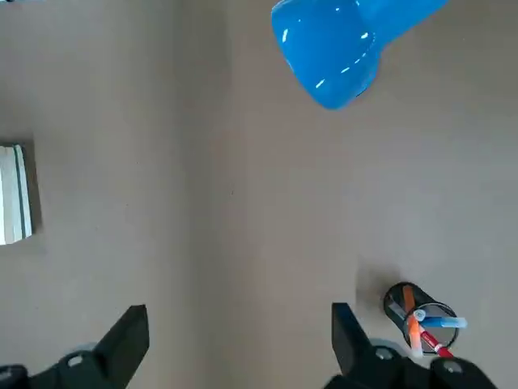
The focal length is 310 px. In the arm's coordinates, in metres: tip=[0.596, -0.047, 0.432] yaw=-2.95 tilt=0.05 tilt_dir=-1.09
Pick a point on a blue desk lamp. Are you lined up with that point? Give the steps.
Blue desk lamp: pixel (344, 44)
Spot straight below the gripper: (259, 208)
Offset right in the picture ~ 0.076 m
Offset up in the picture ~ 0.169 m
Picture right, in the arm's axes = (cos(yaw), sin(yaw)) = (cos(-2.95), sin(-2.95)) = (-0.982, -0.190)
Picture up, in the arm's axes = (-sin(yaw), cos(yaw)) = (0.190, -0.982)
Move = offset right * picture right + offset up * picture up = 0.076 * (-0.982, -0.190) + 0.169 * (0.190, -0.982) = (-0.043, -0.180) m
Target = tip + move = (0.596, -0.047) + (-0.043, -0.180) = (0.553, -0.227) m
Length of the move = sqrt((-0.043)**2 + (-0.180)**2) = 0.185 m
Lined up (within 0.02 m)? 0.185 >= 0.02, so no
